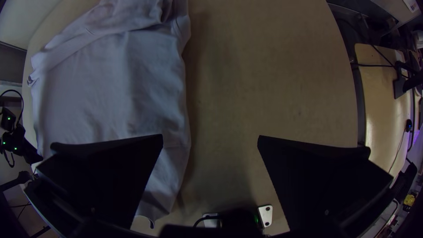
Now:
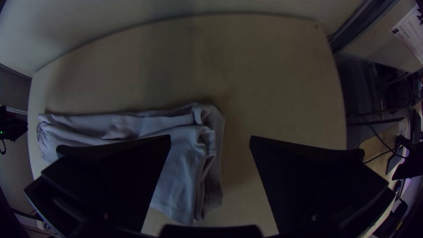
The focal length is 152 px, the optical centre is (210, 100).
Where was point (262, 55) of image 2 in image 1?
out of view
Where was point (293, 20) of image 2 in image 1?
out of view
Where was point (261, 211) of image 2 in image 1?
[252, 46]
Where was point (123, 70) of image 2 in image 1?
out of view
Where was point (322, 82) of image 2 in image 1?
out of view
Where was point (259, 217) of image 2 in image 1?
[252, 56]
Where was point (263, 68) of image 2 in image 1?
out of view
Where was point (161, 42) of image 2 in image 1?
out of view
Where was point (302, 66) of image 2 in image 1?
out of view
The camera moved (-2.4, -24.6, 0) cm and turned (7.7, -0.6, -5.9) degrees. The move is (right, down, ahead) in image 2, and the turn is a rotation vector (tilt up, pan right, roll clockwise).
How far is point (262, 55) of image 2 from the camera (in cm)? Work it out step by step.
Match in image 1: out of view, so can't triangulate
Depth by eye ~ 26.2 cm
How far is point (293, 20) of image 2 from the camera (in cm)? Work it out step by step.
Match in image 1: out of view, so can't triangulate
Depth by eye ~ 27.5 cm
